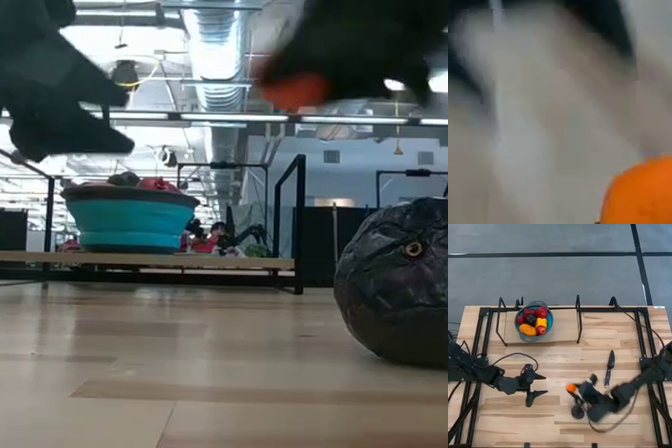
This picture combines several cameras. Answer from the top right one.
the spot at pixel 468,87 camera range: 172mm
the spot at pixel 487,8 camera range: 529mm
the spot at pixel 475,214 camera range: 308mm
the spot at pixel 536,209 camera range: 302mm
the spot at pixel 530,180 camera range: 323mm
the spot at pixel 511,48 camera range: 459mm
